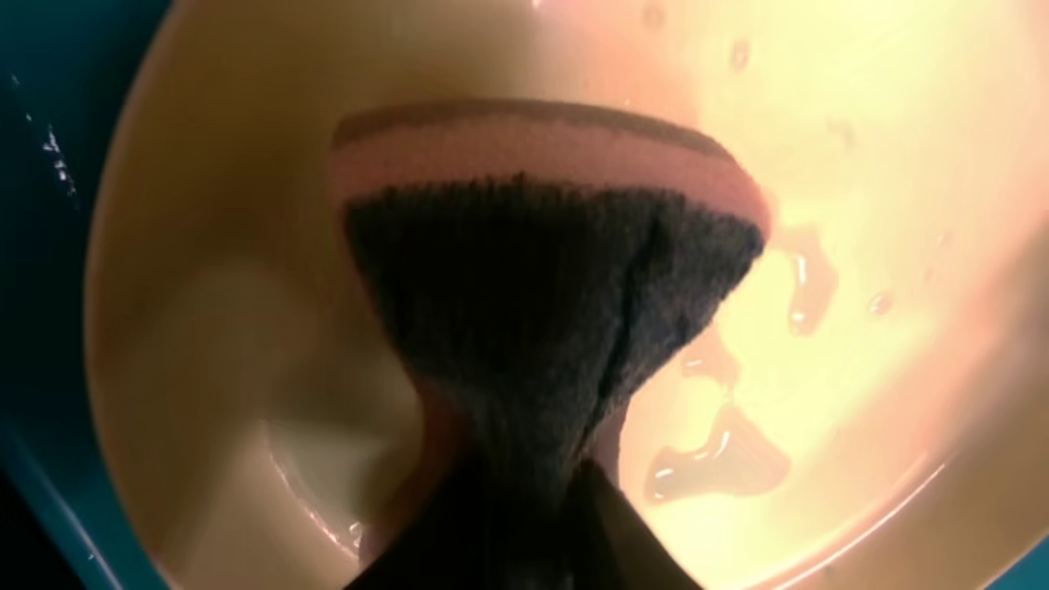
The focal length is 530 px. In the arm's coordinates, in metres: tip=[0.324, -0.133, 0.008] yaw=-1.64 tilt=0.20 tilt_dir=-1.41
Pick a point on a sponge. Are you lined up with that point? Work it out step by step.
Sponge: at (548, 263)
Where the gripper would land: (521, 484)
Error right in the image ~ 0.002 m
Error up in the image ~ 0.046 m
Image right, in the arm's axes = (cos(yaw), sin(yaw)) = (cos(-1.64), sin(-1.64)) = (-0.069, -0.998)
Image up, in the arm's axes = (-sin(yaw), cos(yaw)) = (0.998, -0.069)
Move = error right * image right + error up * image up = 0.002 * (-0.069, -0.998) + 0.046 * (0.998, -0.069) = (0.046, -0.005) m
Target = tip + move = (0.324, -0.133) + (0.046, -0.005) = (0.370, -0.138) m
Distance to move = sqrt(0.046**2 + (-0.005)**2) = 0.046 m
Lined up (within 0.02 m)? 0.046 >= 0.02, so no
